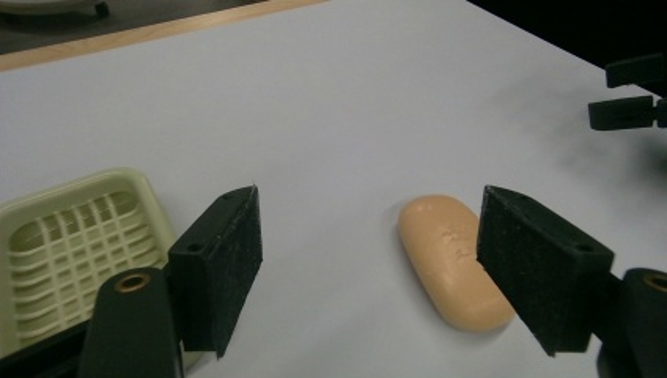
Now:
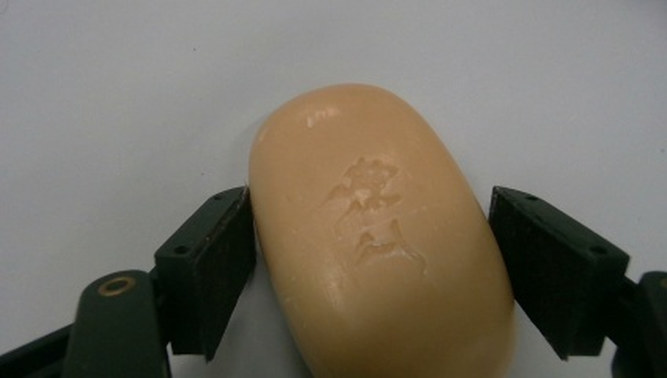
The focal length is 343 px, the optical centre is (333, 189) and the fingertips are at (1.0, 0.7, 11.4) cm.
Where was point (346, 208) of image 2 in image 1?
[449, 240]
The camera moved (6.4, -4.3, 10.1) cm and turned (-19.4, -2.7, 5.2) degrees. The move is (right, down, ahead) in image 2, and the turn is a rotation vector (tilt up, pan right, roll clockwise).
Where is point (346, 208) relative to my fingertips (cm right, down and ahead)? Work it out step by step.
In image 1: (449, 240)
Lens distortion: small
Without the rotation = (449, 240) rotated by (19.4, 2.7, -5.2) degrees = (468, 111)
Shift in x = 468 - 346 = 122 px
Pixels from centre = 468 - 333 = 135 px
Depth = (focal length * move right - pixels from centre * move ahead) / shift = (343 * 6.4 - 135 * 10.1) / 122 = (2195.2 - 1363.5) / 122 = 831.7 / 122 = 6.8 cm
Right of the camera = (x - centre x) * depth / focal length = (346 - 333) * 6.8 / 343 = 0.3 cm
Down from the camera = (y - centre y) * depth / focal length = (208 - 189) * 6.8 / 343 = 0.4 cm
From the fingertips = (right, down, depth) - fingertips = (0.3, 0.4, 6.8) - (1.0, 0.7, 11.4) = (-0.7, -0.3, -4.6) cm
Between the fingers? maybe
